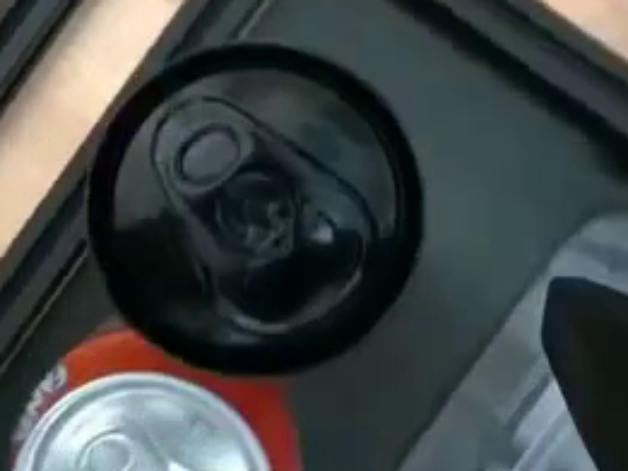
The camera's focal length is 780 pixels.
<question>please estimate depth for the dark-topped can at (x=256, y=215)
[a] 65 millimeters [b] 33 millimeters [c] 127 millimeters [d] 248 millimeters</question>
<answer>[c]</answer>
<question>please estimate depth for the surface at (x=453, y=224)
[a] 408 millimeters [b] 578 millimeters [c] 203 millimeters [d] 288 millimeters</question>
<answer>[d]</answer>
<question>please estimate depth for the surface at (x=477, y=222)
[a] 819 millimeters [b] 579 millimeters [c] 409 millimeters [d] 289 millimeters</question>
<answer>[d]</answer>
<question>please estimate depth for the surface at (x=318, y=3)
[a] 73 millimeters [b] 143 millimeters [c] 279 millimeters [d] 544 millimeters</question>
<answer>[c]</answer>
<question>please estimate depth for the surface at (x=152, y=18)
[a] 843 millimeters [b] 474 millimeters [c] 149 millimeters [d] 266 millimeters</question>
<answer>[d]</answer>
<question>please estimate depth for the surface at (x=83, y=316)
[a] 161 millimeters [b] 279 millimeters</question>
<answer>[b]</answer>
